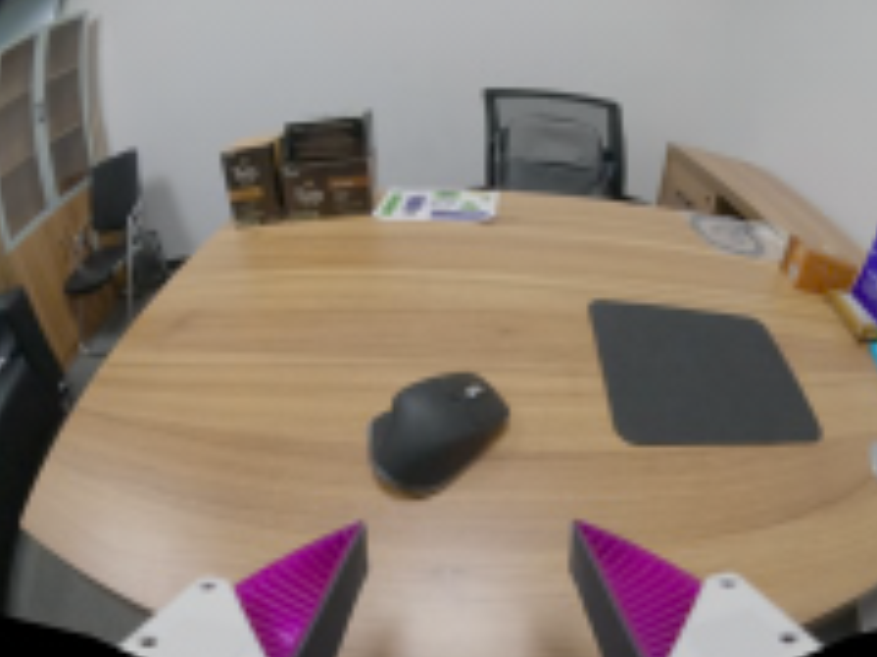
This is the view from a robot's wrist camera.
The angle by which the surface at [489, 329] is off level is 0°.
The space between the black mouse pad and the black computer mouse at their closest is 9.7 cm.
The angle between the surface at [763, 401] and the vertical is 90°.
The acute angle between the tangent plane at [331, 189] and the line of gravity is 1°.
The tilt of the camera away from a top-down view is 52°.
